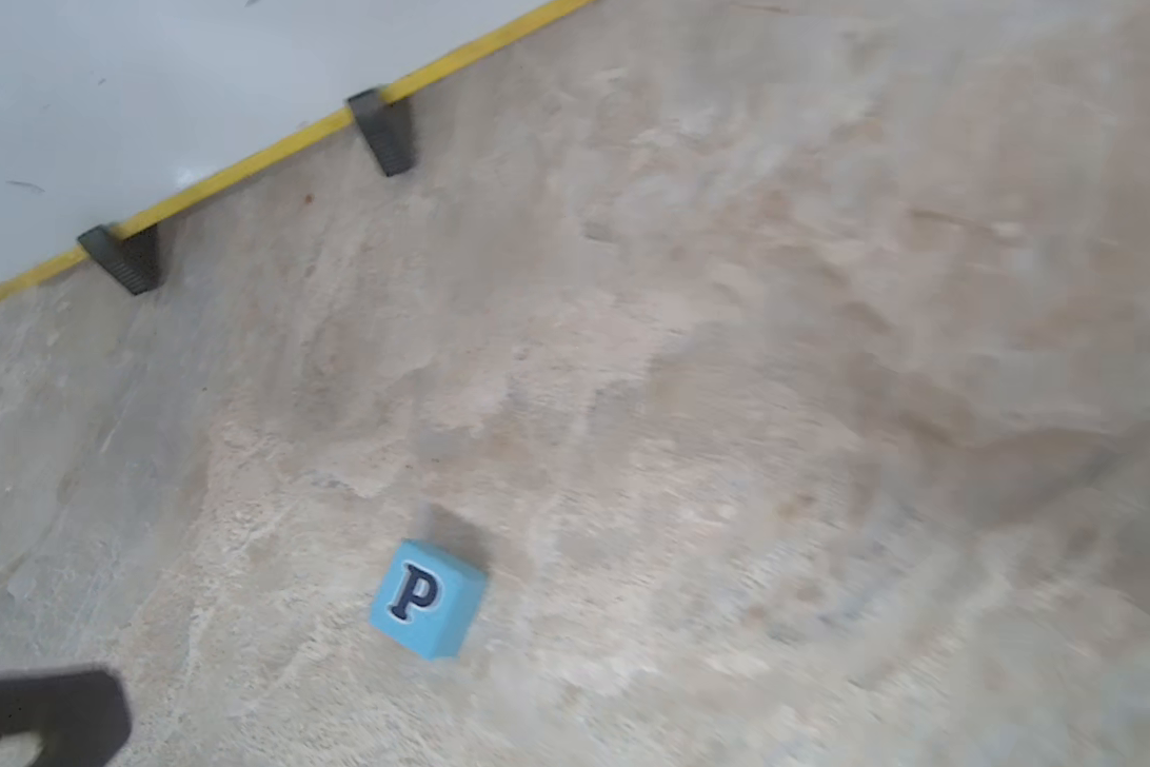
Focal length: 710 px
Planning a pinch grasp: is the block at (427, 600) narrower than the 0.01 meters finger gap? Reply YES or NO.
NO
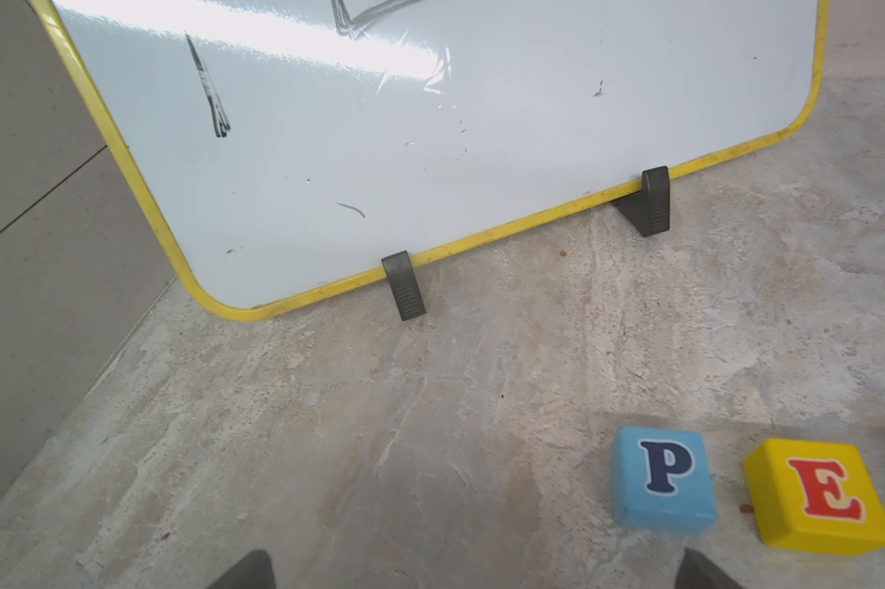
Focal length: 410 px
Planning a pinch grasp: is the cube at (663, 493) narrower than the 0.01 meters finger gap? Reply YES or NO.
NO
